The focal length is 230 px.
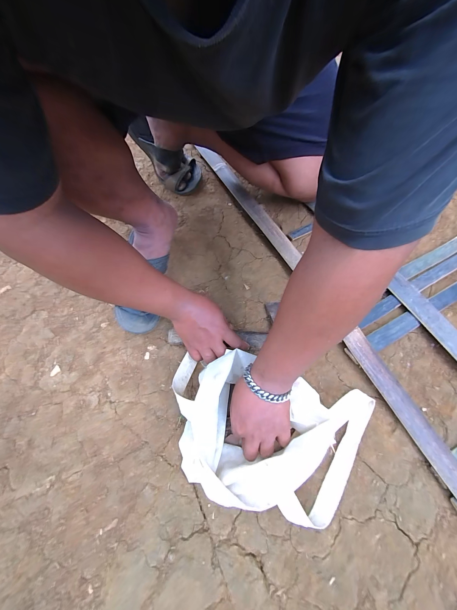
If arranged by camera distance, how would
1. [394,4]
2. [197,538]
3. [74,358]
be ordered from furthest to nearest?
[74,358] → [197,538] → [394,4]

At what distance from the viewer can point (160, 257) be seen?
498 mm

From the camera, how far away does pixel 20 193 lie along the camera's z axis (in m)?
0.187

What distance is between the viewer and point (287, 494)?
0.336m

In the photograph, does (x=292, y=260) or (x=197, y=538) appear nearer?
(x=197, y=538)

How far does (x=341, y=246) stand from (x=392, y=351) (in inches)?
14.92

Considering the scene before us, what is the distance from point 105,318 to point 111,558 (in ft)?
1.301

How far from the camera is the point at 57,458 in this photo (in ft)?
1.330

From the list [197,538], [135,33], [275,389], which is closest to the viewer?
[135,33]

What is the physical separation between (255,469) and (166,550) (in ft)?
0.608

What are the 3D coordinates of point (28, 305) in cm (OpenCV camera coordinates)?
(-44.5, 0.1, 51.7)

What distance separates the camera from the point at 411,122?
0.454 ft

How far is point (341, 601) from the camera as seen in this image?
1.065 feet

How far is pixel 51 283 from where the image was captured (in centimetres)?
54.0

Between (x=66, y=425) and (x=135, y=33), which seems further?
(x=66, y=425)

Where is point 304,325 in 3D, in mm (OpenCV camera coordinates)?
(80, 21, 245)

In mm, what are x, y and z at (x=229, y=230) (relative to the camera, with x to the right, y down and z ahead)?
(1, -188, 585)

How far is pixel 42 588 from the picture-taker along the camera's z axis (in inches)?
13.33

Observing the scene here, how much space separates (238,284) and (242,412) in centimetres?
27.9

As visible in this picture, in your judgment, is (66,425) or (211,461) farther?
(66,425)

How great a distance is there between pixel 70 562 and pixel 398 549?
0.492 meters

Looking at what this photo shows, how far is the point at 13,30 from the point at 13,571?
2.057ft

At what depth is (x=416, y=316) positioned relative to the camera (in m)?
0.468
